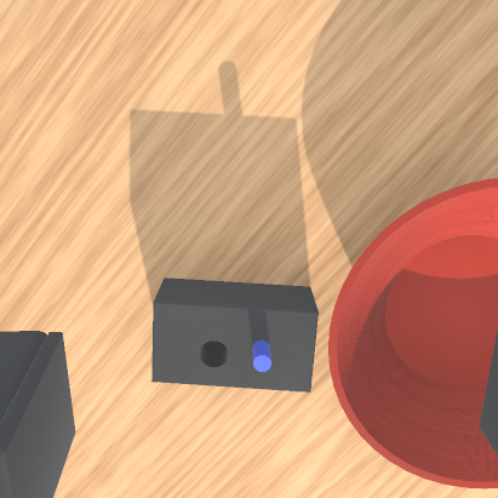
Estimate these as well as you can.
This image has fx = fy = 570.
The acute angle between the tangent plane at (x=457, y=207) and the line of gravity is 38°.
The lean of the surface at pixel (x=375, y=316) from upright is 40°.
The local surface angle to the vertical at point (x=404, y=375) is 40°.
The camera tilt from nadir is 15°.
